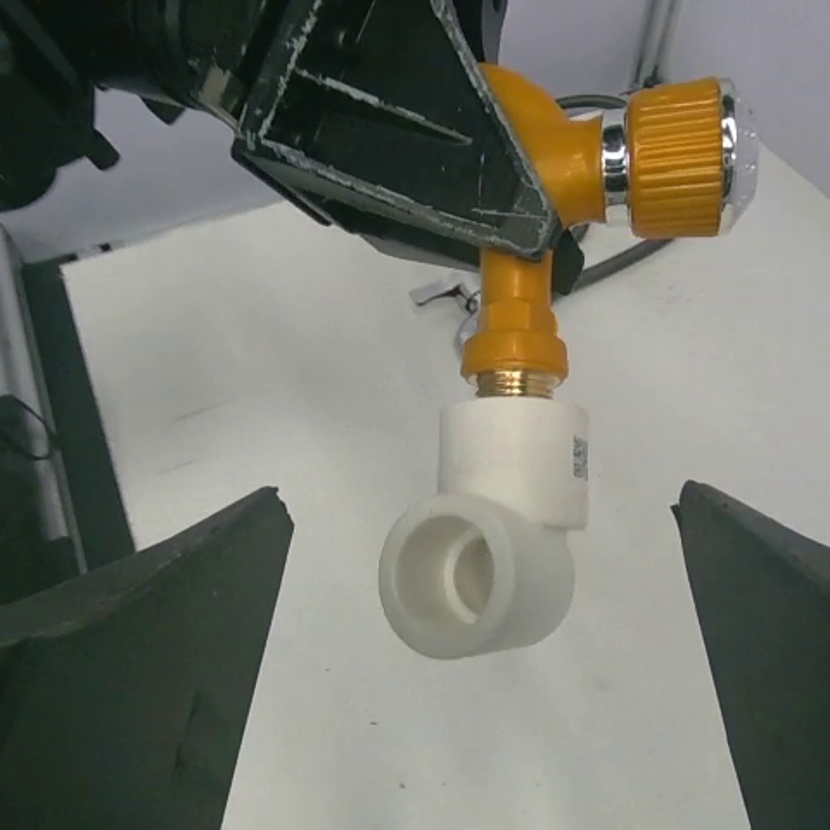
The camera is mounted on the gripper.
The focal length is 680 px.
Which is safer from a crop that removes the bottom part of the photo, the white elbow fitting located at column 478, row 574 or the silver fitting located at column 616, row 147?
the silver fitting

Sweeping the gripper from the image's right edge toward its left edge, which object does it meet first, the white elbow fitting located at column 478, row 574 or the silver fitting located at column 616, row 147?
the silver fitting

To hold on to the silver fitting located at column 616, row 147 with a single half-width crop, which side should I cut away, left or right?
left

